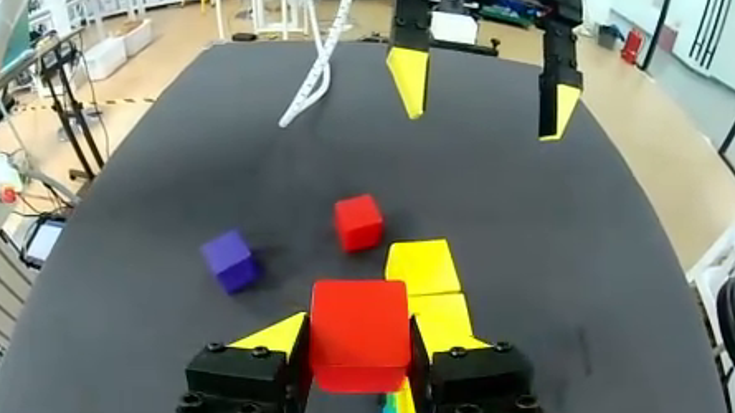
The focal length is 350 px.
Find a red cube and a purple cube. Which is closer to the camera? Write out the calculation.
Red cube: pixel (359, 220), depth: about 26.4 cm
Purple cube: pixel (227, 253), depth: about 23.3 cm
Compare the depths: 23.3 < 26.4
Closer: purple cube
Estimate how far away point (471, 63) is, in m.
0.556
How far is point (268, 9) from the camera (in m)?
2.912
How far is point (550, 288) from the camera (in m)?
0.258
